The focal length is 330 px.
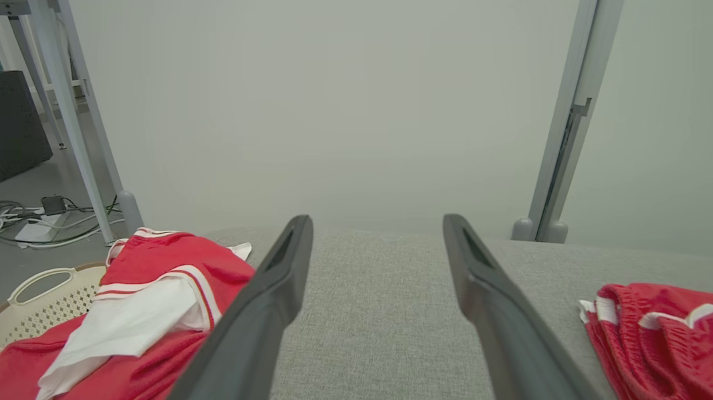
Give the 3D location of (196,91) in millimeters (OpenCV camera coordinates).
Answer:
(-334, -230, 719)

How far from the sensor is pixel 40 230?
1133 mm

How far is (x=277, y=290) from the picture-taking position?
0.077 m

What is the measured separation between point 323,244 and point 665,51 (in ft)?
2.215

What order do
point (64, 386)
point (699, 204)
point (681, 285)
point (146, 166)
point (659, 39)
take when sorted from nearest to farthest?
point (64, 386), point (681, 285), point (659, 39), point (699, 204), point (146, 166)

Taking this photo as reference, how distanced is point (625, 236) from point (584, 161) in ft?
0.711

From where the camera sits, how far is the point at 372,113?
67.4 centimetres

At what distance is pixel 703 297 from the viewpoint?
221 mm

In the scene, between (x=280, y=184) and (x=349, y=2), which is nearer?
(x=349, y=2)

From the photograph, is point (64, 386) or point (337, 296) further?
point (337, 296)

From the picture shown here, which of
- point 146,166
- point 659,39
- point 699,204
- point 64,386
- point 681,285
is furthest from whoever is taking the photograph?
point 146,166

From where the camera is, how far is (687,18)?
1.607 ft

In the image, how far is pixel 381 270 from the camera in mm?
350

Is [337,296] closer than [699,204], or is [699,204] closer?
[337,296]

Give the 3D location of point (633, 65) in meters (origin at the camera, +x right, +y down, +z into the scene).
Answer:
(0.498, -0.244, 0.540)

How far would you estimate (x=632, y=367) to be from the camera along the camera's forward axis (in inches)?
7.86

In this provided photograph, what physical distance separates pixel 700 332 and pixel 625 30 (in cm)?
55.9

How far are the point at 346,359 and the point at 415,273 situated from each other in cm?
12.6

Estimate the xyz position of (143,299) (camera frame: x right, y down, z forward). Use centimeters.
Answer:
(-15.9, 7.5, 25.5)

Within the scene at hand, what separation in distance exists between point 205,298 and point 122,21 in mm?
691

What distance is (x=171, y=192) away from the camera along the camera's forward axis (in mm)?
849

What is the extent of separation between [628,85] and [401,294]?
23.65 inches

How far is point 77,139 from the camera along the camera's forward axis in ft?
3.125
